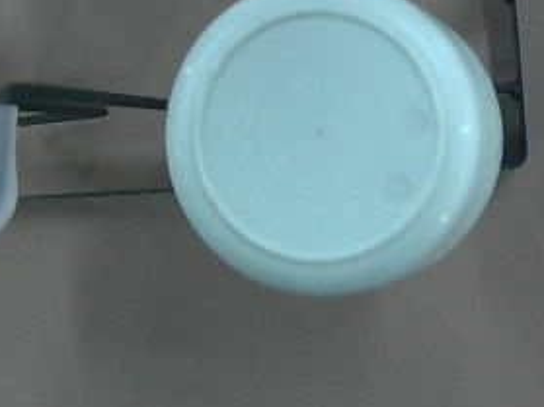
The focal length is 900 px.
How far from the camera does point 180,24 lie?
32.7 centimetres

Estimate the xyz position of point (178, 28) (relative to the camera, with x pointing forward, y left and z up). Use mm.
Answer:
(327, 33, 63)

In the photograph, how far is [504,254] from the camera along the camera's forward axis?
0.31 metres

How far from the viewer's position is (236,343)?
333mm

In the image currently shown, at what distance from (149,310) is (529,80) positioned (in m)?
0.16

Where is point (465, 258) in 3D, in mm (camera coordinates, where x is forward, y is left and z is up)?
(313, -67, -19)

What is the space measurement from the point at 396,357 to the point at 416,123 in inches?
6.96

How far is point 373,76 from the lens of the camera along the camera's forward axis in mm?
161

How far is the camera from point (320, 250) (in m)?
0.16

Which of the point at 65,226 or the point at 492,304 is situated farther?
the point at 65,226

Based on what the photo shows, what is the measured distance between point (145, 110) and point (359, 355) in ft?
0.38

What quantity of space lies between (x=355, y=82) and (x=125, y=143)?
184mm

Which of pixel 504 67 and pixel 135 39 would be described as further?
pixel 135 39

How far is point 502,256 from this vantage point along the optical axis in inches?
12.23

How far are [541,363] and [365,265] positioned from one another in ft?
0.57

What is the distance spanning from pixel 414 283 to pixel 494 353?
0.04 metres

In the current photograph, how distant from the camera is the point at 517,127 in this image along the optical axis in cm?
30.3

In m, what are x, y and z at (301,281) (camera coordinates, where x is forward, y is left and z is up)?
(0.165, -0.005, -0.014)

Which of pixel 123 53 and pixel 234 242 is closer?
pixel 234 242

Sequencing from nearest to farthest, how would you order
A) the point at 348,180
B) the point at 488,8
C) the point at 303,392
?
the point at 348,180 < the point at 488,8 < the point at 303,392

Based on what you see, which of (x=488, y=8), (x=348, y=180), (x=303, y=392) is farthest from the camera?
(x=303, y=392)

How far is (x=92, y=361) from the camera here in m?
0.34

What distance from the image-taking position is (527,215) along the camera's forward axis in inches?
12.10
